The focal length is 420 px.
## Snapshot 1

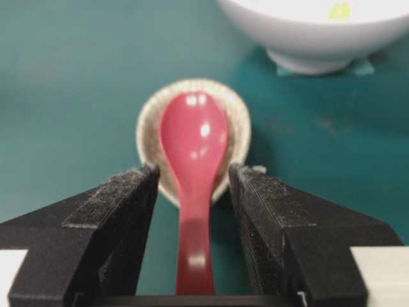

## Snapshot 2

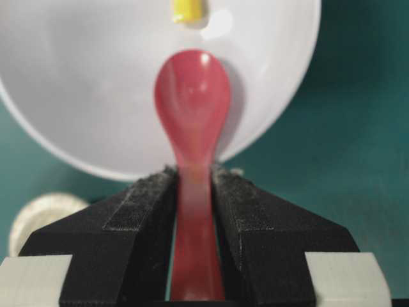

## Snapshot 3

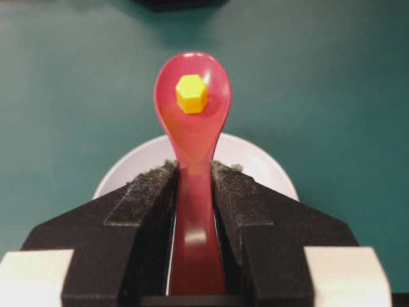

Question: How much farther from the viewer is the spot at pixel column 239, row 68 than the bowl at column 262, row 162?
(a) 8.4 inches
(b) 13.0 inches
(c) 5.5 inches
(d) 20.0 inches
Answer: (c) 5.5 inches

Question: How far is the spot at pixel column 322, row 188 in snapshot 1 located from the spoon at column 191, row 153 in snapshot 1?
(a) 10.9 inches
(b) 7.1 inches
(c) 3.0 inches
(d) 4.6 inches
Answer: (c) 3.0 inches

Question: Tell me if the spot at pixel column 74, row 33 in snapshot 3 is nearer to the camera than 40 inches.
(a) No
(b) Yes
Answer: (b) Yes

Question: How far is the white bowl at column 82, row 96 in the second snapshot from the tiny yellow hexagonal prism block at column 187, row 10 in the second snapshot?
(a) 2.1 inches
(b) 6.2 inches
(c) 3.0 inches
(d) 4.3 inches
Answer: (c) 3.0 inches

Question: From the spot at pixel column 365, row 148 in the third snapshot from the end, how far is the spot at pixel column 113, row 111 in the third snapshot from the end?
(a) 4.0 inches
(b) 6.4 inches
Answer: (b) 6.4 inches

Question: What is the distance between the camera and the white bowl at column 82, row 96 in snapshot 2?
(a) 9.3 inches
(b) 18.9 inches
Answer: (a) 9.3 inches

